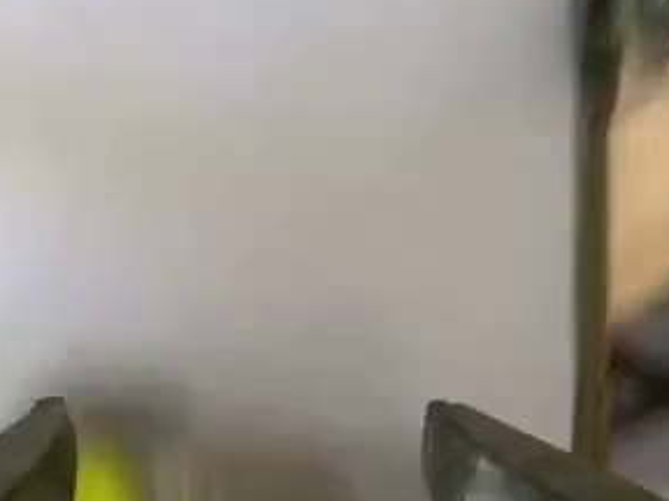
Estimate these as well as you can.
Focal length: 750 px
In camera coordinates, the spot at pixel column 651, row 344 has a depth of 0.340 m.
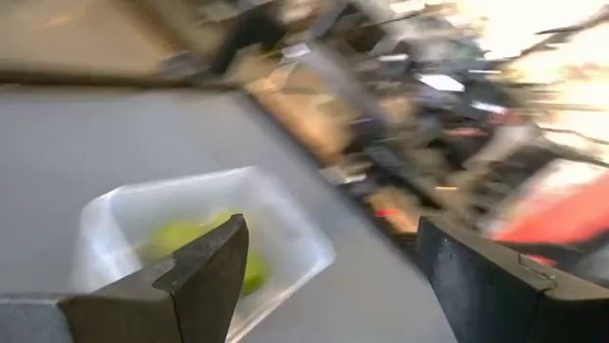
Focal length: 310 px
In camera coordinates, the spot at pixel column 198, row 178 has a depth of 0.289 m.
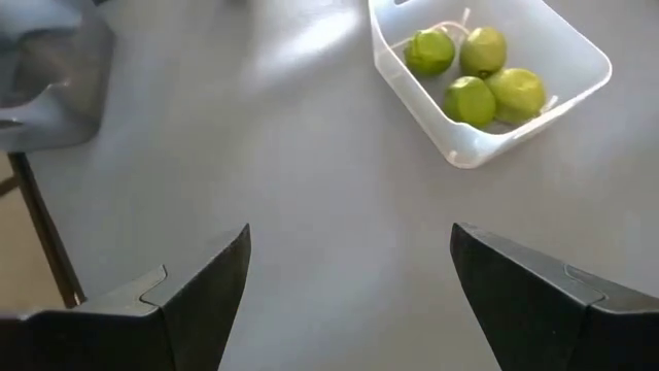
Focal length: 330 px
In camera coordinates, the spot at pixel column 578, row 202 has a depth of 0.317 m.
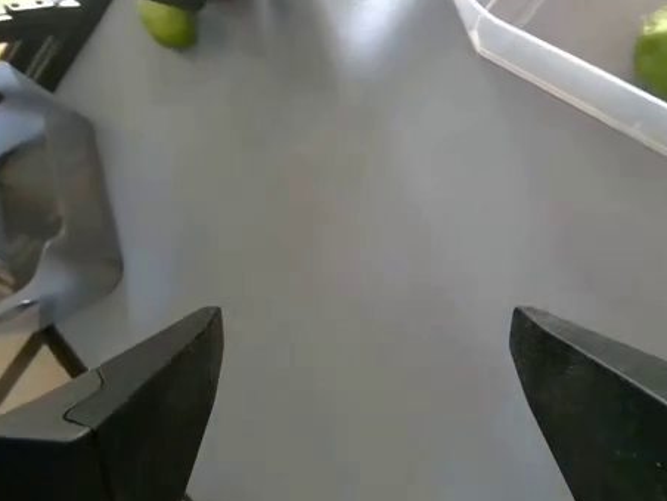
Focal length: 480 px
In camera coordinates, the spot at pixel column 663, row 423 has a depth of 0.065 m.
